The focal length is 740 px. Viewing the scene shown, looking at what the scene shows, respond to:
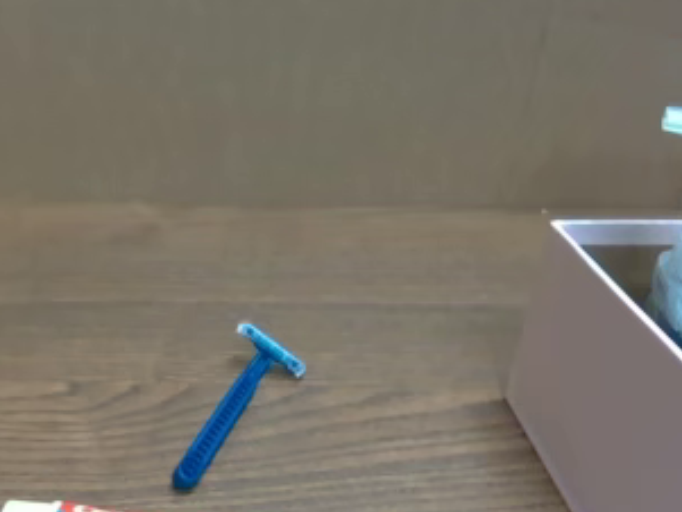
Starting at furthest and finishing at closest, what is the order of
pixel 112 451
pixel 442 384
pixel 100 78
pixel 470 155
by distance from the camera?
1. pixel 470 155
2. pixel 100 78
3. pixel 442 384
4. pixel 112 451

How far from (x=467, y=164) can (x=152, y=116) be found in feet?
0.84

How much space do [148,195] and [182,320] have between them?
18.9 cm

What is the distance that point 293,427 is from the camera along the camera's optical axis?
14.50 inches

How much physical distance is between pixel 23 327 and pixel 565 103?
1.440 feet

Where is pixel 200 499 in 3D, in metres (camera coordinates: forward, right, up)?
(0.315, -0.062, -0.108)

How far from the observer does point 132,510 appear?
304 millimetres

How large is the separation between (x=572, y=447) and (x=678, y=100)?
38.6cm

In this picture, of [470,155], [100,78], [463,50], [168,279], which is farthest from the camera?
[470,155]

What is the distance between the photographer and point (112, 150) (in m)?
0.58

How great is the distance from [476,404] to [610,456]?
0.10 meters

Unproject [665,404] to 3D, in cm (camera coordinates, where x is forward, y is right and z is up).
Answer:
(27.5, 10.9, -5.2)

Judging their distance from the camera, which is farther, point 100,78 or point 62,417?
point 100,78

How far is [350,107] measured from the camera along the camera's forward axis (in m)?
0.59

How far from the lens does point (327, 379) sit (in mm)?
407

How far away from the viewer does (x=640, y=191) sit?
66.2 centimetres

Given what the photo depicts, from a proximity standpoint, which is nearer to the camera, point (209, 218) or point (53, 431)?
point (53, 431)

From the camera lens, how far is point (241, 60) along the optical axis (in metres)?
0.56

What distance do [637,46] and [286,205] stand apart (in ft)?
0.93

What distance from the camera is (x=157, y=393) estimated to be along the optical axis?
0.38 metres

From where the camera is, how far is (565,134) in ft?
2.06

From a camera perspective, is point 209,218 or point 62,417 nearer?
point 62,417

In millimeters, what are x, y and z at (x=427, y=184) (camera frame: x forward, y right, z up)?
(631, 67, 58)
